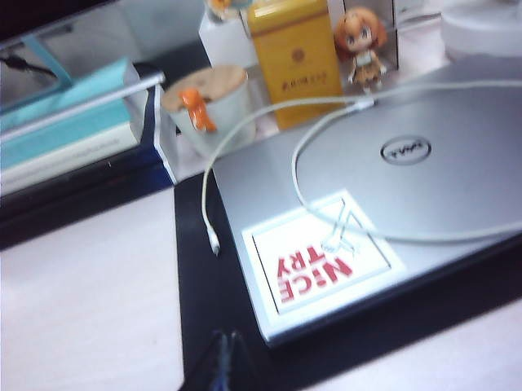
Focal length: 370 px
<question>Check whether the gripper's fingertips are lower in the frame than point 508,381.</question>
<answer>No.</answer>
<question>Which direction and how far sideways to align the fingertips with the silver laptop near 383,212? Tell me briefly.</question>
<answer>Should be 3.7 inches to the right.</answer>
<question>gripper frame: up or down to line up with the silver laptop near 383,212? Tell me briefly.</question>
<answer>You'd move down.</answer>
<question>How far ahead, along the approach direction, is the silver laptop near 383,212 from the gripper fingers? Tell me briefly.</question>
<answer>Approx. 6.6 inches.</answer>
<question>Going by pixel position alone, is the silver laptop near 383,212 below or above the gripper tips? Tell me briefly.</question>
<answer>In the picture, the silver laptop near 383,212 is above the gripper tips.</answer>
